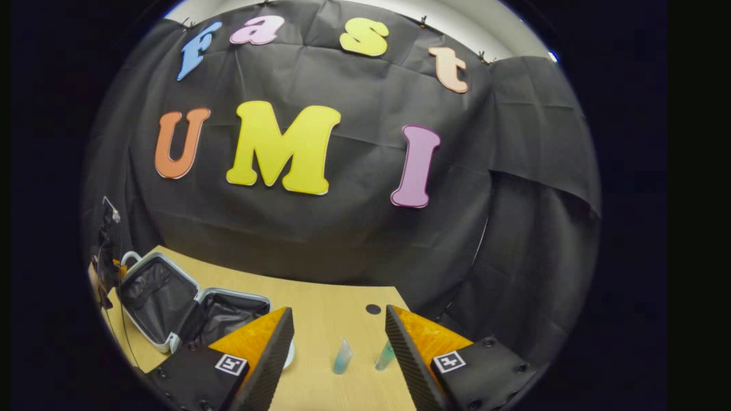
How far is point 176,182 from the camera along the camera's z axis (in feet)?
2.053

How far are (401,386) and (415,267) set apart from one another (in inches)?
22.18

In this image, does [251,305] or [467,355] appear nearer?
[467,355]

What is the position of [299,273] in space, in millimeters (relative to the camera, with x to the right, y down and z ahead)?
(-242, 288, 780)

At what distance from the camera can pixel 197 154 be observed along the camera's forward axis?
62.9cm

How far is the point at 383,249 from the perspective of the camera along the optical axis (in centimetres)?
83.0

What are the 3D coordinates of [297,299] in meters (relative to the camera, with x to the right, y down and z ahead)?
(-0.218, 0.351, 0.657)

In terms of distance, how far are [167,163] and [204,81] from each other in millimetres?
411

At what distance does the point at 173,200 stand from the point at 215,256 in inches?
12.30

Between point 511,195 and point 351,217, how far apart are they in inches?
28.71

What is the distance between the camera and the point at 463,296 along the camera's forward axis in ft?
3.182

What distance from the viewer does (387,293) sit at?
2.704 ft

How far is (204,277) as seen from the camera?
599 mm

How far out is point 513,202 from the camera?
85.7 cm

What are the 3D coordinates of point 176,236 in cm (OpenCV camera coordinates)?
(-75.4, 11.9, 65.6)

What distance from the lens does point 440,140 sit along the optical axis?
797 mm

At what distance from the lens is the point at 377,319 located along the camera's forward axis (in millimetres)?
651

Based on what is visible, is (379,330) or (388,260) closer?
(379,330)

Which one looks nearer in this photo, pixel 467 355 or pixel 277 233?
pixel 467 355

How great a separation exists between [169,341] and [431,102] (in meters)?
1.161

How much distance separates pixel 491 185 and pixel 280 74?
1.007 metres

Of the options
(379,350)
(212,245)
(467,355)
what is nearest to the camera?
(467,355)

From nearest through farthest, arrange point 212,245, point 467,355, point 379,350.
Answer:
point 467,355 → point 379,350 → point 212,245
